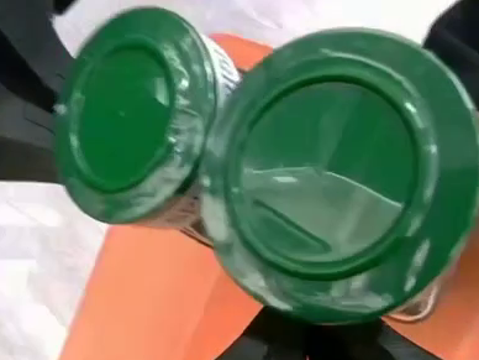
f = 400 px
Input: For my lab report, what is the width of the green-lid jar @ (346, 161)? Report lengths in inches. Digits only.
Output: 1.8
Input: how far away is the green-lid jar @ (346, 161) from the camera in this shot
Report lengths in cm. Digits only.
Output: 6.4
